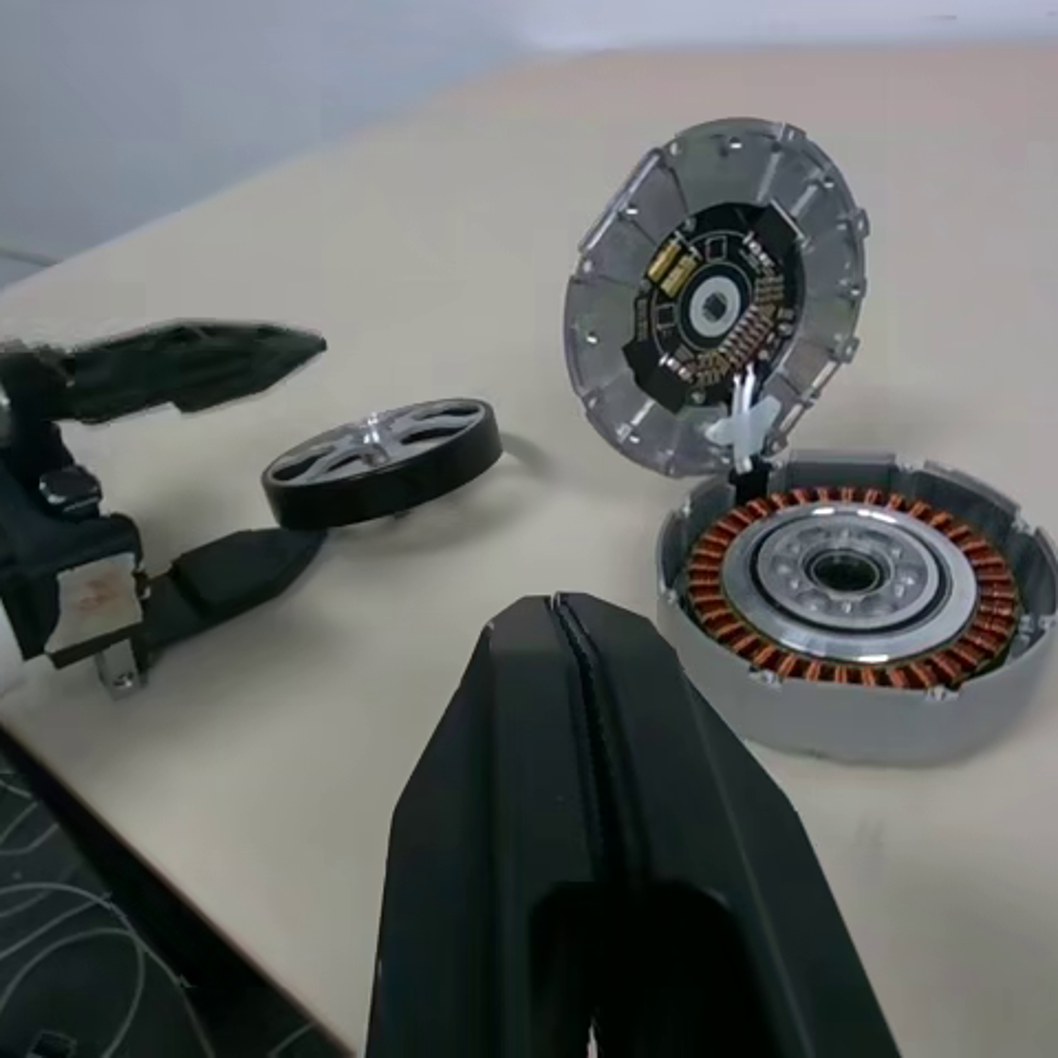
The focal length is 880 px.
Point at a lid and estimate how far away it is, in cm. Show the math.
Location: (715, 296)
Edges: (606, 440), (825, 156)
Size in the image = sqrt((825 - 606)^2 + (440 - 156)^2) = 359 px
True size ≈ 8.9 cm
Depth = focal length * true size / size in the image = 880 * 8.9 / 359 = 21.8 cm
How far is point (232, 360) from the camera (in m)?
0.230
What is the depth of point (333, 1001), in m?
0.180
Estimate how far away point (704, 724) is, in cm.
7.1
